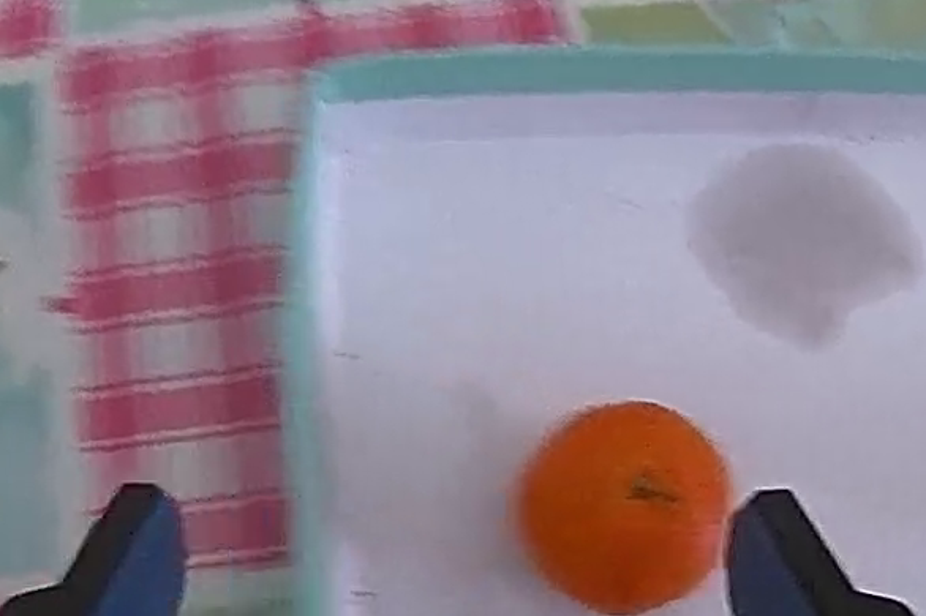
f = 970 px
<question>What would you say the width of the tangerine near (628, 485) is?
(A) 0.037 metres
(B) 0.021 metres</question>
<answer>A</answer>
